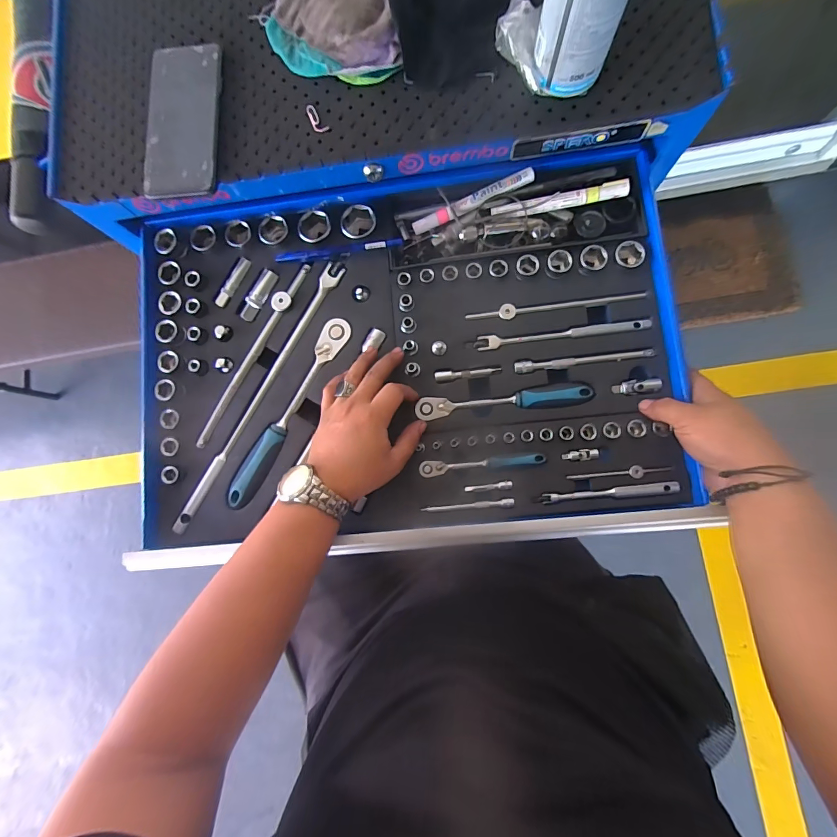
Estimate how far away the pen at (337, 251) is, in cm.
45.6
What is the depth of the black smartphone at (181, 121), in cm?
39.9
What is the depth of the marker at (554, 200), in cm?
42.6
